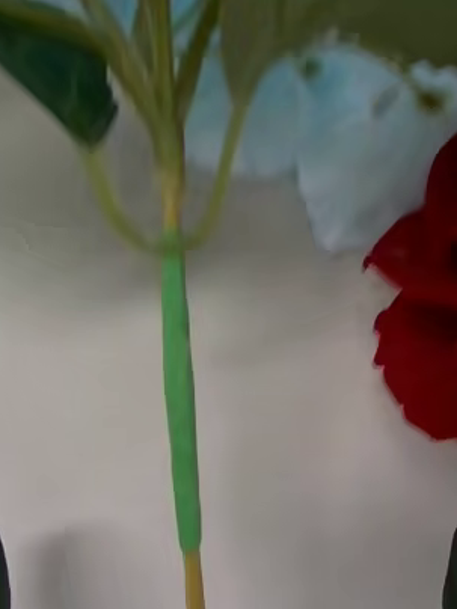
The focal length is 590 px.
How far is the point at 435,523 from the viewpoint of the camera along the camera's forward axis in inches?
5.47

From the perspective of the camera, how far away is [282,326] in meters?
0.141

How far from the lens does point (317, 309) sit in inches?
5.61

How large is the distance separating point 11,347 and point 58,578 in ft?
0.163

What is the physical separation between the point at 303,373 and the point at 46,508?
6.4 centimetres

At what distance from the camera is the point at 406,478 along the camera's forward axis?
0.140 metres

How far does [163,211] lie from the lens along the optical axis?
0.138 meters

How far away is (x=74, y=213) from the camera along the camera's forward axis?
13.9 centimetres

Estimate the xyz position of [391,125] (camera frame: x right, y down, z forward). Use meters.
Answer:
(0.041, -0.045, 0.144)

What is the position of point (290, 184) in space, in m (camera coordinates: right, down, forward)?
(0.015, -0.030, 0.145)

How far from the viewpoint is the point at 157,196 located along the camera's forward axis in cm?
14.1

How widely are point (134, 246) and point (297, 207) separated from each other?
0.135 feet

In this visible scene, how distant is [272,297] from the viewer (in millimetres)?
142

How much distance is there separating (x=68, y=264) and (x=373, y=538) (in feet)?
0.305

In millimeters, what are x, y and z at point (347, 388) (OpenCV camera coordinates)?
(28, 19, 141)

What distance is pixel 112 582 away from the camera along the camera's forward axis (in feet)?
0.427

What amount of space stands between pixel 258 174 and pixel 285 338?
41mm

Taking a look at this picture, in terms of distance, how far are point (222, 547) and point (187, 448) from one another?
0.022 metres
